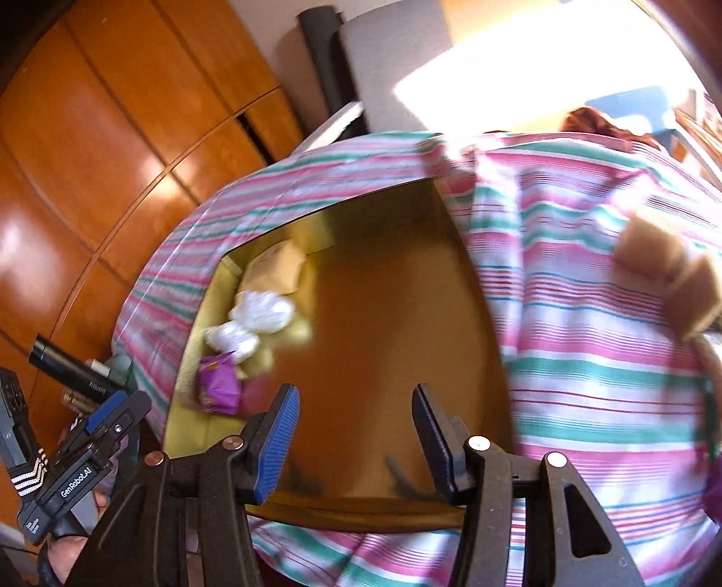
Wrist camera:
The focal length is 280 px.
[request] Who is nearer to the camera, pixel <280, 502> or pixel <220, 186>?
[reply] Pixel <280, 502>
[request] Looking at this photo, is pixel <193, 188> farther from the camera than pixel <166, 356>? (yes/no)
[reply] Yes
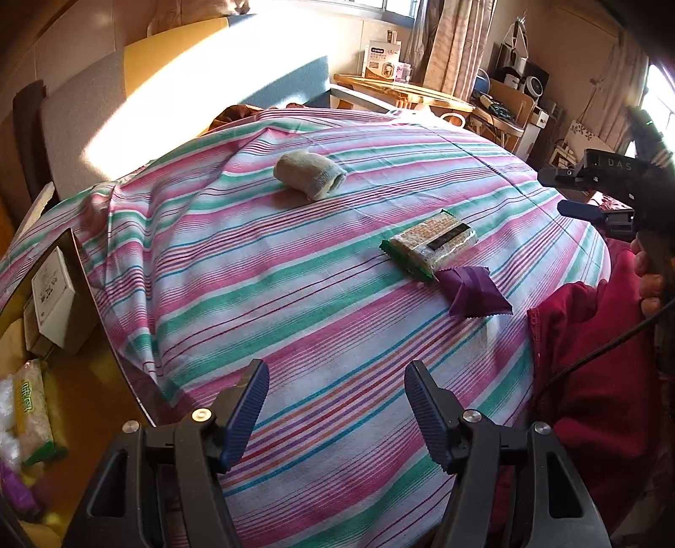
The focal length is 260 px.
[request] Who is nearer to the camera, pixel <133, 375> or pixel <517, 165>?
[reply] Pixel <133, 375>
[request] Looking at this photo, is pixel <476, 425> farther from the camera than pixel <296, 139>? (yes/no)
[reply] No
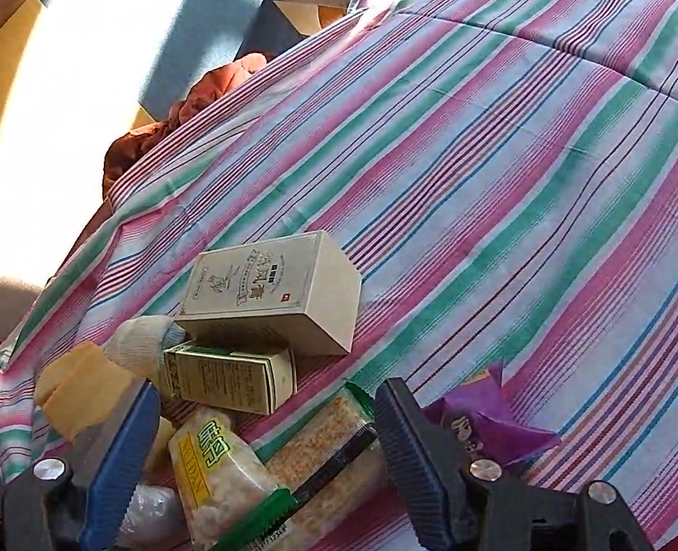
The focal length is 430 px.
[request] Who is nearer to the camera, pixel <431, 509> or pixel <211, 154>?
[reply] Pixel <431, 509>
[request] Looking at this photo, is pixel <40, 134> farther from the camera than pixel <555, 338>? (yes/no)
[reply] Yes
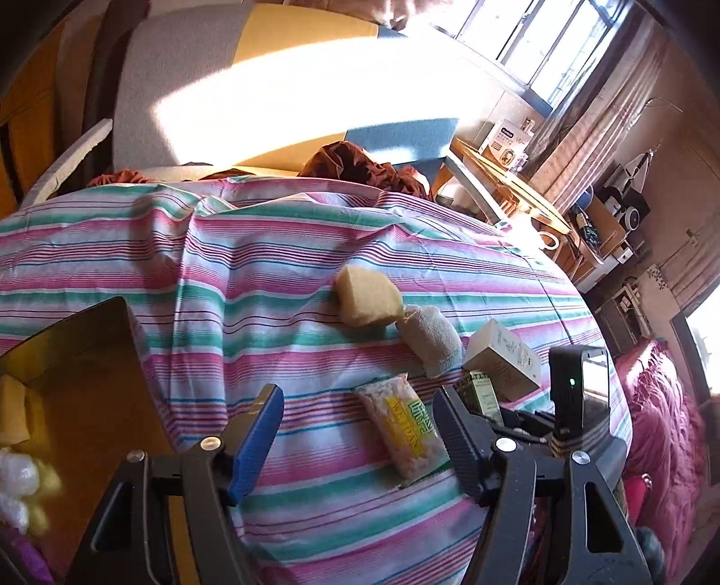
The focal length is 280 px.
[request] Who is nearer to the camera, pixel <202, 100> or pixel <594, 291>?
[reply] Pixel <202, 100>
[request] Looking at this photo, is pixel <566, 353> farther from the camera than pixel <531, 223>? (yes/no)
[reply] No
